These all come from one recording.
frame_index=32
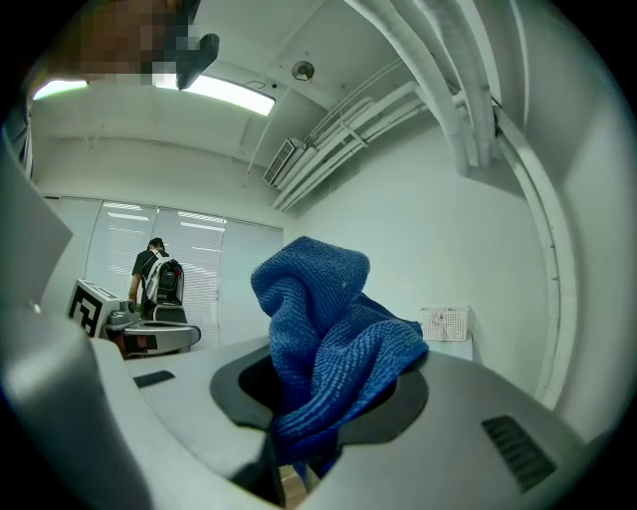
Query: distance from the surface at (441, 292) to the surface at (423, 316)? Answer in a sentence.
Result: The Euclidean distance from the surface at (441, 292) to the surface at (423, 316) measures 0.30m.
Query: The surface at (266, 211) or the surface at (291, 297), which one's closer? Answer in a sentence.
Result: For the surface at (291, 297) versus the surface at (266, 211), closer to the camera is the surface at (291, 297).
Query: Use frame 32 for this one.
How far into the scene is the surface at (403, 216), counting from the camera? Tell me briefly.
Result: The surface at (403, 216) appears at a camera distance of 1.33m.
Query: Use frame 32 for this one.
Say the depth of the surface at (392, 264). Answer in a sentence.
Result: The range from the camera to the surface at (392, 264) is 1.39m.
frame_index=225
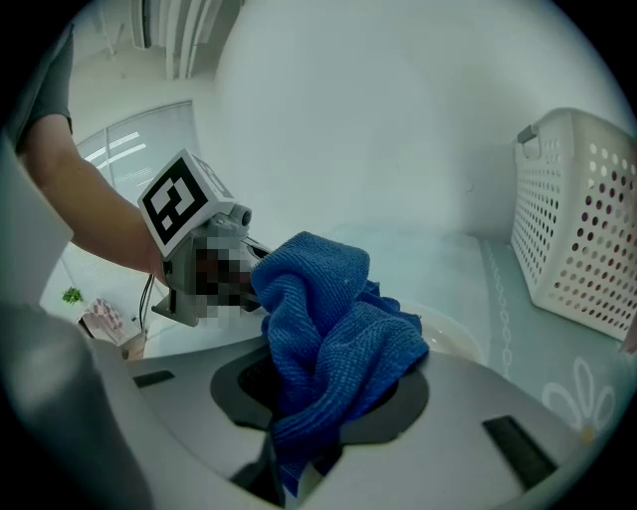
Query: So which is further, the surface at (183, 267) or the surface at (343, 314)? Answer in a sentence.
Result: Ranking the surface at (183, 267) and the surface at (343, 314) by depth, the farther comes out as the surface at (183, 267).
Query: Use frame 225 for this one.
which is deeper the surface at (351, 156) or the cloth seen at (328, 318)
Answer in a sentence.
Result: Of the surface at (351, 156) and the cloth seen at (328, 318), the one farther from the camera is the surface at (351, 156).
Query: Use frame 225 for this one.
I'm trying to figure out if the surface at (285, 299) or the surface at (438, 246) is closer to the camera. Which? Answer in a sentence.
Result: Of the surface at (285, 299) and the surface at (438, 246), the lower depth value goes to the surface at (285, 299).
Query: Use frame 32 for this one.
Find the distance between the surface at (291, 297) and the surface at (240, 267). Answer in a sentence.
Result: The segment joining the surface at (291, 297) and the surface at (240, 267) has a length of 2.53m.
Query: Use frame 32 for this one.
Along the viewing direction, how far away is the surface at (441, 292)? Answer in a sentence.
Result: Along the camera's viewing axis, the surface at (441, 292) is 1.00m out.
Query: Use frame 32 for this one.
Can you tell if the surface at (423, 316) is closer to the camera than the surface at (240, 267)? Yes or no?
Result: yes
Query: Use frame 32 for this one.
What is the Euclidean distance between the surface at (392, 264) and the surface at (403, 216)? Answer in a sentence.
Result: The estimated distance from the surface at (403, 216) to the surface at (392, 264) is 0.48m.
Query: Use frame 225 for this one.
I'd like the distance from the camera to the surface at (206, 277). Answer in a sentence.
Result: The surface at (206, 277) has a depth from the camera of 0.11m.
